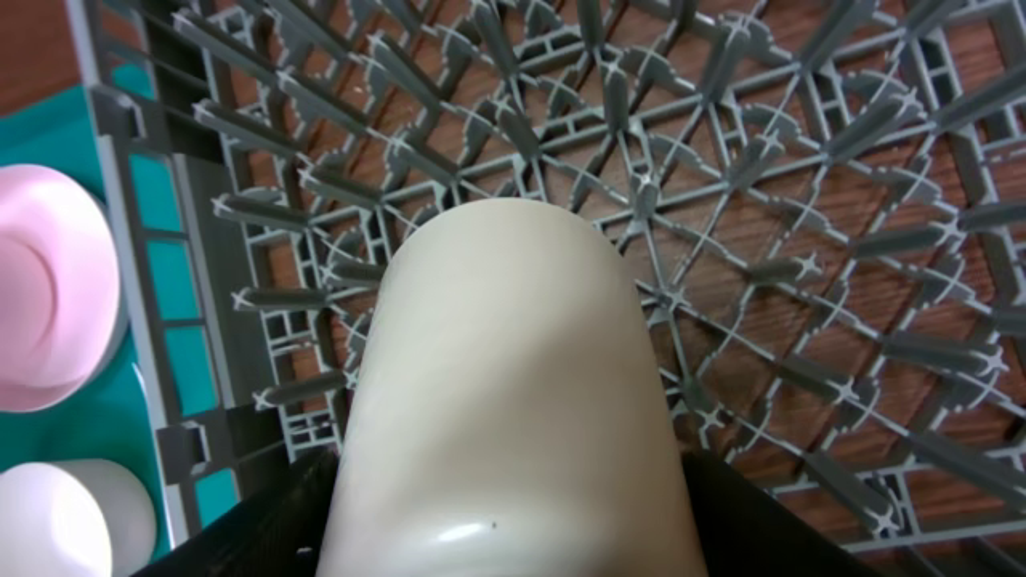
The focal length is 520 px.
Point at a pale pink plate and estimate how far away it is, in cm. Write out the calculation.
Location: (61, 319)
Edge pixels: (62, 175), (62, 398)
Span in pixels = 398 - 175 = 223 px
Physical span ~ 16.4 cm
Depth = focal length * physical span / span in pixels = 520 * 16.4 / 223 = 38.2 cm
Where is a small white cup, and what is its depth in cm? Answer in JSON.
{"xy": [76, 505], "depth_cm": 35.1}
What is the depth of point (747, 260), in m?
0.286
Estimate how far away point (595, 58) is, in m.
0.304
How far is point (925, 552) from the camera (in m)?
0.260
